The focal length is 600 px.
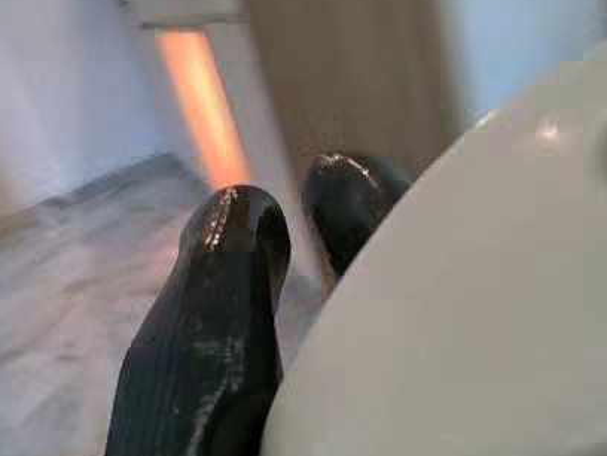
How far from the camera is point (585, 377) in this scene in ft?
0.22

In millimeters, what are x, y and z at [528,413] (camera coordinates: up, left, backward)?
(-20, -25, -69)

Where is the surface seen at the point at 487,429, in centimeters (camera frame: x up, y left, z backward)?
(-2.3, -2.1, -7.1)

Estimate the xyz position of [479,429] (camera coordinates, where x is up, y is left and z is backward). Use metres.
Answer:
(-0.023, -0.020, -0.072)

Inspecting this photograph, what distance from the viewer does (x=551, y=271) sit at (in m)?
0.08

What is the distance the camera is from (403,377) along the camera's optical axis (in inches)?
3.31

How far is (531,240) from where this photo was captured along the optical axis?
83mm

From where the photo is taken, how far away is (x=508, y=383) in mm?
73

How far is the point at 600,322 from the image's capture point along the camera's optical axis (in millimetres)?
69

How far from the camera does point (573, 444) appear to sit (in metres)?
0.06

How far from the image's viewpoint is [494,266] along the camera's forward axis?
0.09 meters

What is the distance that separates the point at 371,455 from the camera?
80 millimetres
